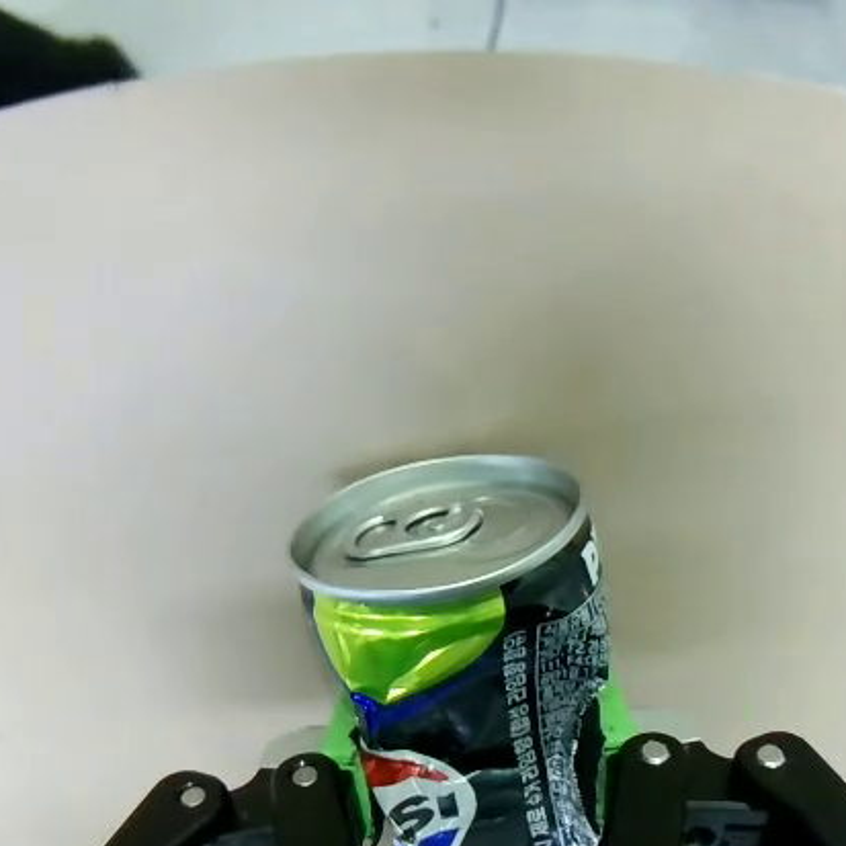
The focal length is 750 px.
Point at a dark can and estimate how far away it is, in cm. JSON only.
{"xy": [451, 568], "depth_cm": 12.1}
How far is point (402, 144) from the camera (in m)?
0.13
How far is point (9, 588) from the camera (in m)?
0.15
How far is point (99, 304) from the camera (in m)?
0.13
